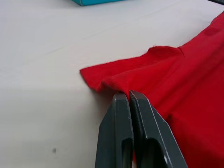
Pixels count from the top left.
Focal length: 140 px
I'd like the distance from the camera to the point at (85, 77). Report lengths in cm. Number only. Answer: 15.2
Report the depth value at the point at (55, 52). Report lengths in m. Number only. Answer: 0.187
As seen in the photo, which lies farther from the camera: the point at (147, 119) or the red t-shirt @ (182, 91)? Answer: red t-shirt @ (182, 91)
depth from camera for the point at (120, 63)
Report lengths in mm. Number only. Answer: 165
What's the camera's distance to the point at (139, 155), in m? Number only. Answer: 0.061
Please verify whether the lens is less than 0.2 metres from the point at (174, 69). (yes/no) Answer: Yes.
